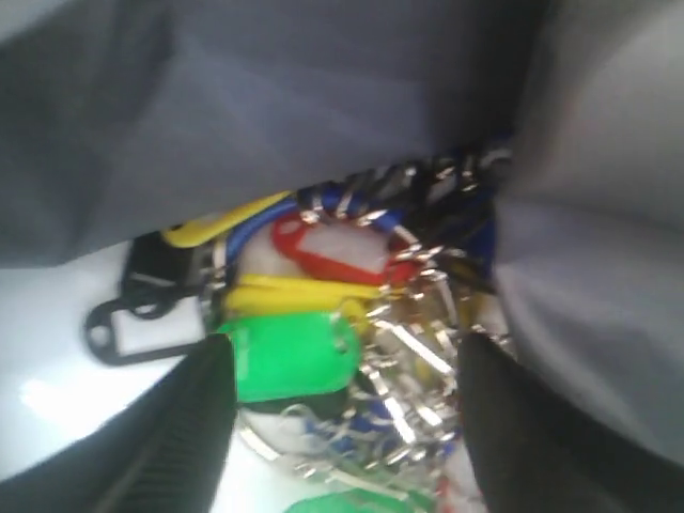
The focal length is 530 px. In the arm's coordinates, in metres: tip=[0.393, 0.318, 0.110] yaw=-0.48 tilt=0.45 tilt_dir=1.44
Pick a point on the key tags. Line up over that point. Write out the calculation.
Key tags: at (294, 354)
Where the gripper would land: (365, 355)
Gap right in the image ≈ -0.021 m
Gap up in the image ≈ 0.001 m
Image right, in the arm's axes = (cos(yaw), sin(yaw)) = (cos(-0.48), sin(-0.48)) = (0.887, -0.462)
Image up, in the arm's axes = (-sin(yaw), cos(yaw)) = (0.462, 0.887)
Move = gap right * image right + gap up * image up = -0.021 * (0.887, -0.462) + 0.001 * (0.462, 0.887) = (-0.018, 0.011) m
New position = tip + move = (0.393, 0.318) + (-0.018, 0.011) = (0.375, 0.329) m
Distance to move = sqrt((-0.018)^2 + 0.011^2) = 0.021 m
Lined up before moving (within 0.02 m)? 0.021 >= 0.02, so no
